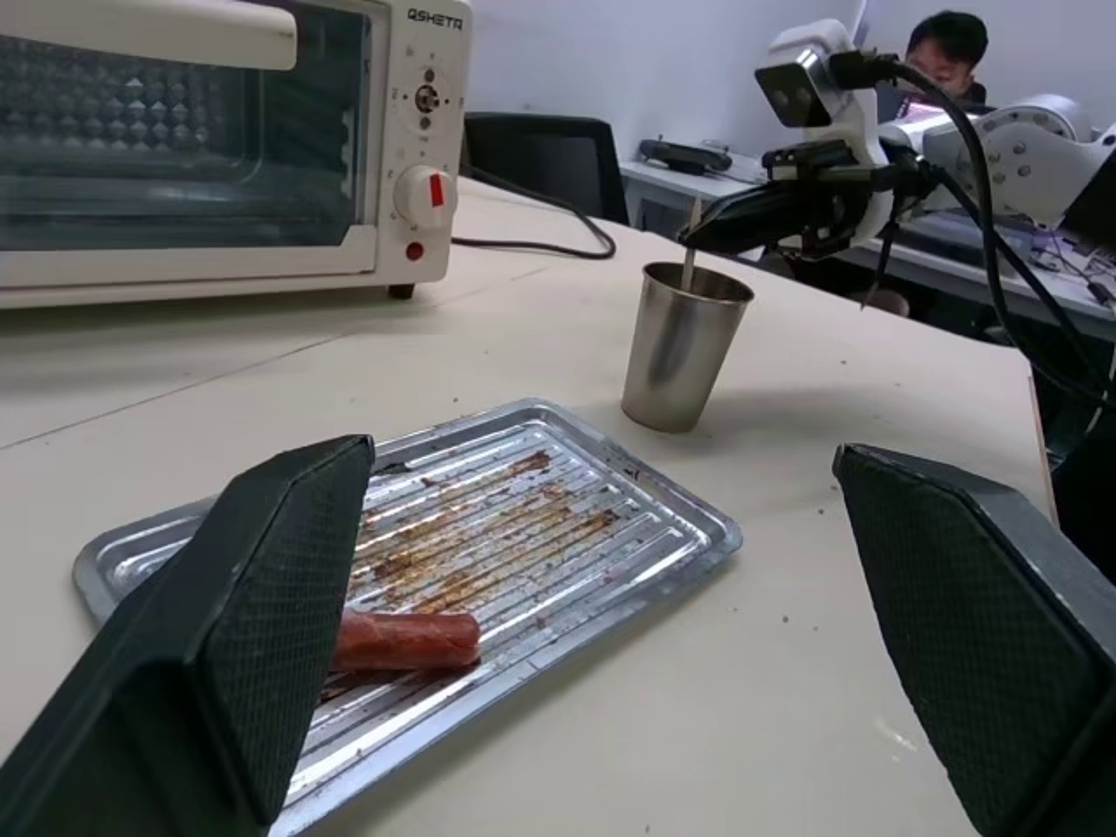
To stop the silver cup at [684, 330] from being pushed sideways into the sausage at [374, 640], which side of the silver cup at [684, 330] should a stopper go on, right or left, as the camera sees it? left
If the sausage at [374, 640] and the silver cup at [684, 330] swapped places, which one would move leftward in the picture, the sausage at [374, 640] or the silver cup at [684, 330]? the silver cup
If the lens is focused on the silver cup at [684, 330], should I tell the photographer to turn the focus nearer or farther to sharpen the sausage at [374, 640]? nearer
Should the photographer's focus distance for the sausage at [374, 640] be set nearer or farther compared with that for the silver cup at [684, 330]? nearer
